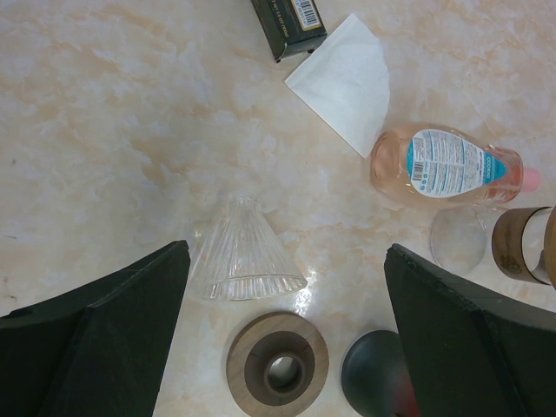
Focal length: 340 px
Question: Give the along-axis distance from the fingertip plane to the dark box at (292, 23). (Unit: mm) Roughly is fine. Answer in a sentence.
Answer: Moving straight along its axis, the tool tip reaches the level of the dark box at (292, 23) after 245mm.

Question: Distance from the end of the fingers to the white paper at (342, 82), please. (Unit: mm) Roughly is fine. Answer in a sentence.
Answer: The separation between the fingertips and the white paper at (342, 82) measures 267mm.

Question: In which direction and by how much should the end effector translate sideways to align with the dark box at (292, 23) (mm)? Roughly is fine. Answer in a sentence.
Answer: The left/right gap between the gripper fingers and the dark box at (292, 23) measures 6mm to the right.

